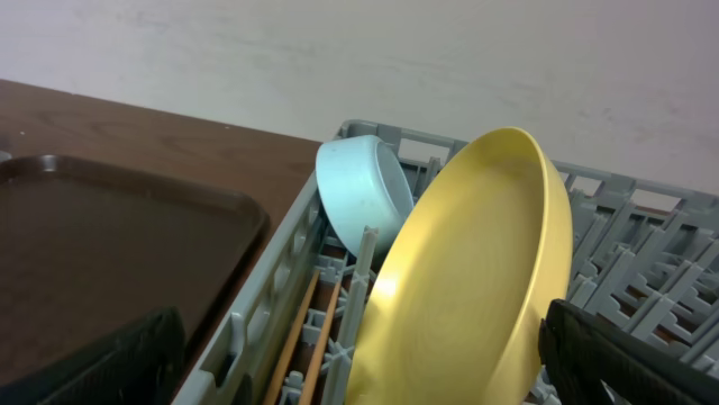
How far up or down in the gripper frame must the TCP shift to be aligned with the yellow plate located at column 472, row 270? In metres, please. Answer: Down: 0.049 metres
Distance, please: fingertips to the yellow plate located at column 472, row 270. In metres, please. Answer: Approx. 0.127 metres
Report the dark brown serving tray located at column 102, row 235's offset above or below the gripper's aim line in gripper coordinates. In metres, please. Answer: Down: 0.102 metres
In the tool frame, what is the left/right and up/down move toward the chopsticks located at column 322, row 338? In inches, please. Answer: Left: 1.0 inches, then down: 5.4 inches
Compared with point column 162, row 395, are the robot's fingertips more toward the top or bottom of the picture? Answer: Top
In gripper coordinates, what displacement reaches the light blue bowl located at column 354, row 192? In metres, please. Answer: Left: 0.003 metres, then down: 0.044 metres, then forward: 0.195 metres
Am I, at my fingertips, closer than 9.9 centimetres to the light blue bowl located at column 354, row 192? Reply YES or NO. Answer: NO
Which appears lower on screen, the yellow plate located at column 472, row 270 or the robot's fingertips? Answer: The robot's fingertips
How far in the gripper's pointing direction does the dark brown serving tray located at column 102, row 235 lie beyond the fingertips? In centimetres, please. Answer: Approx. 22.7 centimetres
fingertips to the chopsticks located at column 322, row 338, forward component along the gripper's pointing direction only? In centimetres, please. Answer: Approx. 13.4 centimetres
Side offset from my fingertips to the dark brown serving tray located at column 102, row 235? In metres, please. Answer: Left: 0.243 metres
